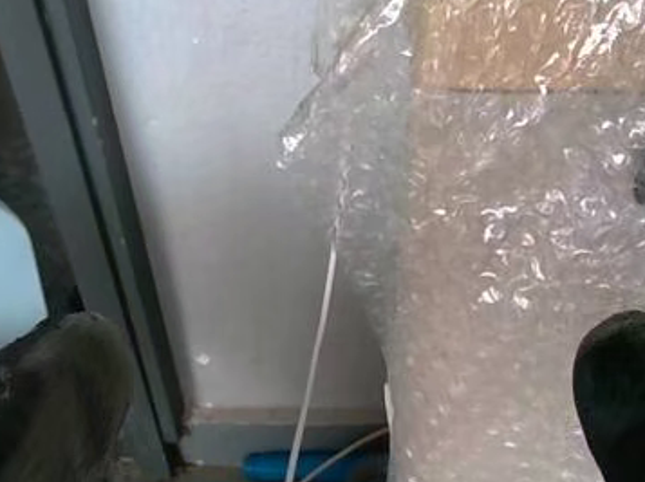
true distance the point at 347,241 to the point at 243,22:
55.7 cm
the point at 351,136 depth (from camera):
22.8 cm
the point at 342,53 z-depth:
21.9 cm
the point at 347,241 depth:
27.0 cm
